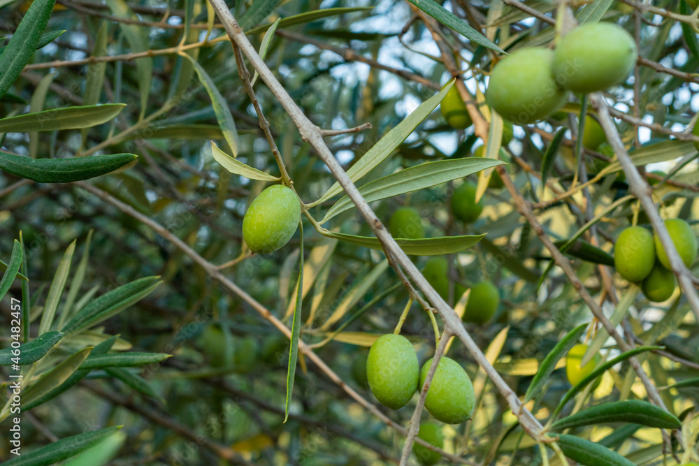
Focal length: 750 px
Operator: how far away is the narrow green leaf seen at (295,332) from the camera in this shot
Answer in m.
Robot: 0.230
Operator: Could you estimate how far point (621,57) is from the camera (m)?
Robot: 0.186
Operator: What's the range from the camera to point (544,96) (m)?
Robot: 0.203
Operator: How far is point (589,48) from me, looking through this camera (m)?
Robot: 0.184
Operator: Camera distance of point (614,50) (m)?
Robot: 0.184
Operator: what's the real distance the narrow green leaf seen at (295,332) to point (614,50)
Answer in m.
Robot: 0.120
